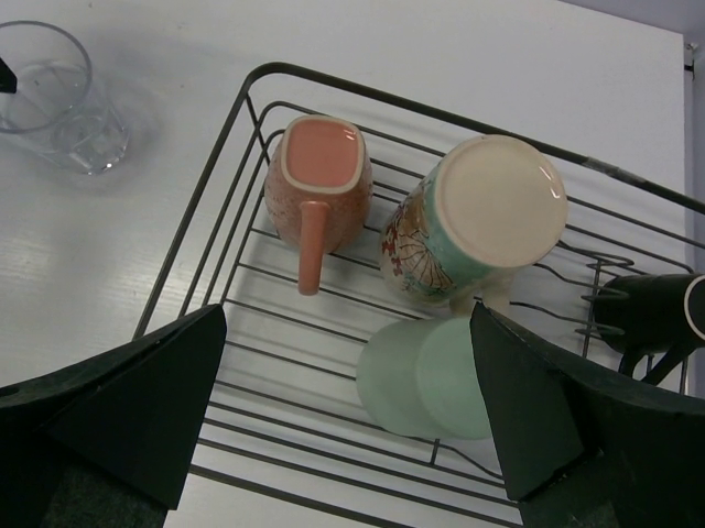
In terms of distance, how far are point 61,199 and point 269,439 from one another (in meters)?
0.26

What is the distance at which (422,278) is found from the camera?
0.28 m

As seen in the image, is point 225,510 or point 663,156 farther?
point 663,156

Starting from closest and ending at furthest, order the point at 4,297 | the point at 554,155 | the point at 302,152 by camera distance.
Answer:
the point at 302,152 < the point at 554,155 < the point at 4,297

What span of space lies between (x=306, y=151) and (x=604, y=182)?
0.32 meters

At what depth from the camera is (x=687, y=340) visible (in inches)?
11.96

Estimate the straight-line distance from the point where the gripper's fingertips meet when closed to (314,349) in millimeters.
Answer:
217

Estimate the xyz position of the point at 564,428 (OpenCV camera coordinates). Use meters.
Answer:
(0.038, 0.031, 0.081)

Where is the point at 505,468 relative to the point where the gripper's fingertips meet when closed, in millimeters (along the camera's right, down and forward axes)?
(44, 37, -34)

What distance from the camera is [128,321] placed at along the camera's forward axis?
34.2cm

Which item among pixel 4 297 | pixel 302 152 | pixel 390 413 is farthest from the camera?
pixel 4 297

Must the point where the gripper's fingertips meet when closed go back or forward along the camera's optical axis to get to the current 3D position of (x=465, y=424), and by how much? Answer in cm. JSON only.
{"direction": "forward", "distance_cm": 5.9}

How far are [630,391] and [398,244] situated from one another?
221mm

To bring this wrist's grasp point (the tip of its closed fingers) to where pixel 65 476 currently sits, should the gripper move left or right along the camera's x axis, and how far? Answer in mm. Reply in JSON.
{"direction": "left", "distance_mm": 44}

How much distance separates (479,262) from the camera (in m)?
0.22

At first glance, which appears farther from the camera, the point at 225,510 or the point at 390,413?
the point at 225,510

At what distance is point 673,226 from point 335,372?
0.36 meters

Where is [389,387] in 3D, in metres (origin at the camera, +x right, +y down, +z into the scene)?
(0.017, 0.075, 0.257)

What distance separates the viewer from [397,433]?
1.079ft

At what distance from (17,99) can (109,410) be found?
1.134 feet

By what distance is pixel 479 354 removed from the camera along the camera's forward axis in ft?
0.46

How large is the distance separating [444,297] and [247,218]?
0.18m

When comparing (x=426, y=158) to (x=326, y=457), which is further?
(x=426, y=158)

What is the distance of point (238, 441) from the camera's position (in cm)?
33.5

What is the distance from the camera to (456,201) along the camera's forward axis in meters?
0.23

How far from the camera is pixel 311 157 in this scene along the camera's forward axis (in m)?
0.26

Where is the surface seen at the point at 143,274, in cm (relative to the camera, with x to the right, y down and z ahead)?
(-17.7, 1.0, 35.1)
